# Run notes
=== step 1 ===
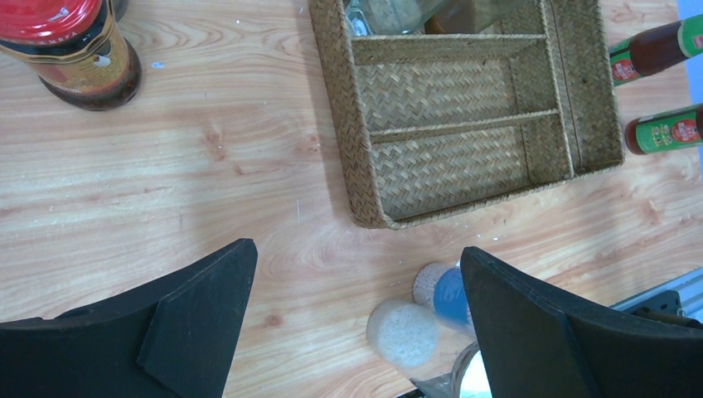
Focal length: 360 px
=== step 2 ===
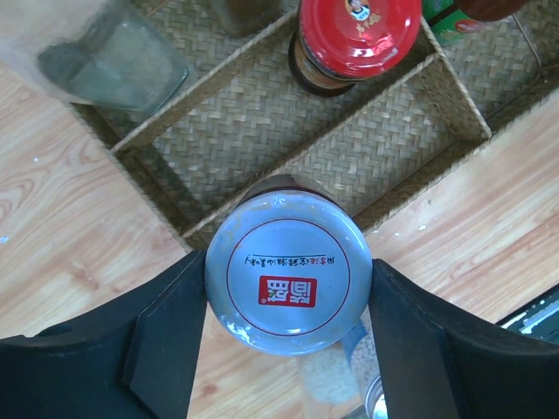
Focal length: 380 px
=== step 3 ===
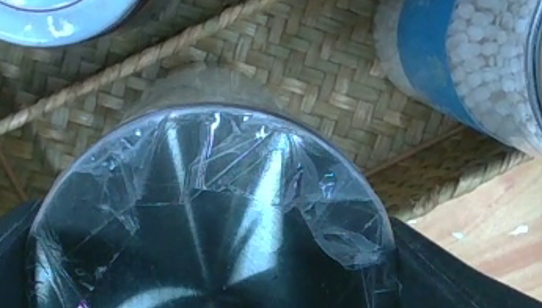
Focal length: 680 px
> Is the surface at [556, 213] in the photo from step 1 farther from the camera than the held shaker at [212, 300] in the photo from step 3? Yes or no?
yes
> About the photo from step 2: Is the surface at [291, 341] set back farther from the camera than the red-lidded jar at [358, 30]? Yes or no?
no
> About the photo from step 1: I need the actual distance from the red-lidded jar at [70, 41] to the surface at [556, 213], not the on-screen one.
about 0.518 metres
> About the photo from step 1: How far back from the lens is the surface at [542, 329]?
about 0.081 metres
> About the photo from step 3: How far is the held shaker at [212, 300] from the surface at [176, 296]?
about 0.006 metres
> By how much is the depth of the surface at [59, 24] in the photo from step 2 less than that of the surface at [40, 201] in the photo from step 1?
0.113 metres
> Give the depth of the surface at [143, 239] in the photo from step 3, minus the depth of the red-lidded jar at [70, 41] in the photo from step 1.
-0.062 metres
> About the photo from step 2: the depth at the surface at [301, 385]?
about 0.396 metres
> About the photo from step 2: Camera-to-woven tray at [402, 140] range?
about 0.349 metres
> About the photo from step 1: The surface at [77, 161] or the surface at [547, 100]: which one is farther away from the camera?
the surface at [547, 100]
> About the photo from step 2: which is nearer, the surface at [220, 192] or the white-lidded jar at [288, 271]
the white-lidded jar at [288, 271]
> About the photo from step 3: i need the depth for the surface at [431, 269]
about 0.113 metres
